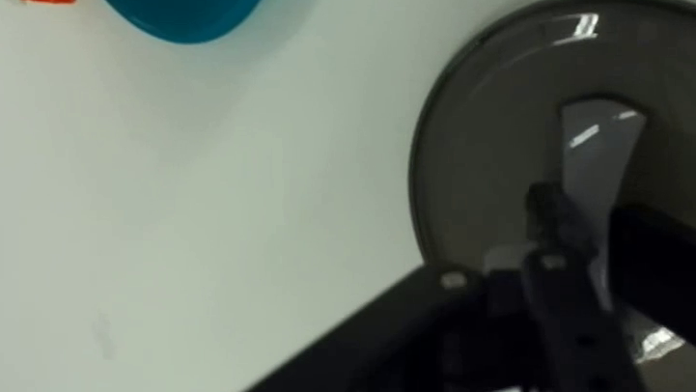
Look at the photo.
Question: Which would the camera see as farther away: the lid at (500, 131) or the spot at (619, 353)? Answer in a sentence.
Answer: The lid at (500, 131) is further away.

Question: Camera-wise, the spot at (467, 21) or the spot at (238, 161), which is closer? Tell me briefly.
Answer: the spot at (467, 21)

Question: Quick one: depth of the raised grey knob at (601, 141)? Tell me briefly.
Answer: Roughly 16.1 cm.

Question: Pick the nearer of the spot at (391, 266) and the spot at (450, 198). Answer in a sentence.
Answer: That would be the spot at (450, 198).

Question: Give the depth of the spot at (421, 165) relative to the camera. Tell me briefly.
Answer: Somewhere near 19.8 cm.

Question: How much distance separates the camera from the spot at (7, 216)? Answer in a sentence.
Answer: The depth is 34.5 cm.

